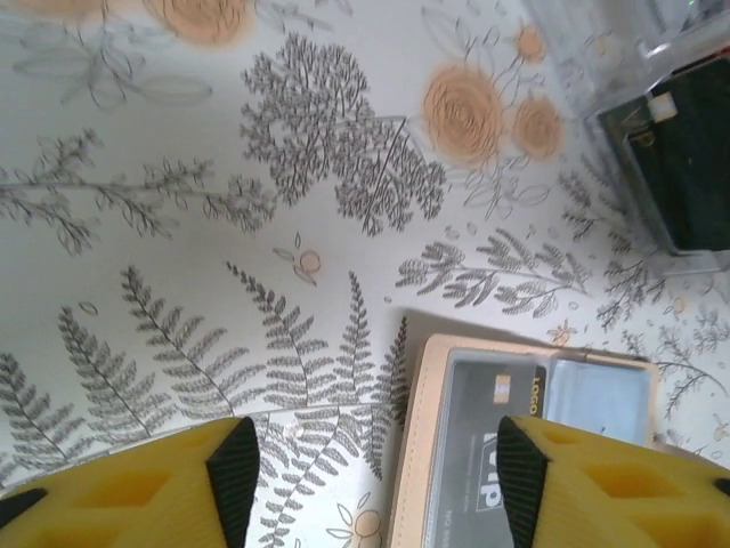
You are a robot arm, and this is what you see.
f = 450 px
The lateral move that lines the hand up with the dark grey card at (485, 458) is 4.4 centimeters right.
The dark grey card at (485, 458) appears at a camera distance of 17.5 centimeters.
